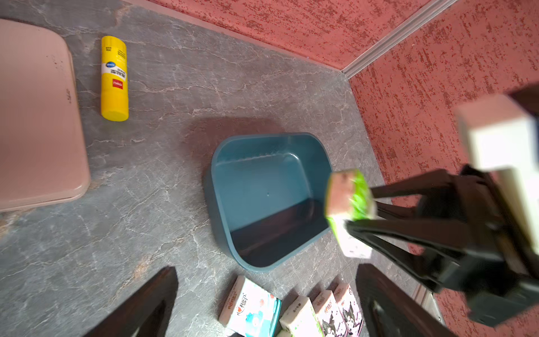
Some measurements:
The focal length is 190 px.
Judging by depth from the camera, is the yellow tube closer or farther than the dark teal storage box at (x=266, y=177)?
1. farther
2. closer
2.
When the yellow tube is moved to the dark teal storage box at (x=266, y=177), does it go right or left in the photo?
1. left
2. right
2.
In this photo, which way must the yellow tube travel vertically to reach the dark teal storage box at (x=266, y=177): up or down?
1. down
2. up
1.
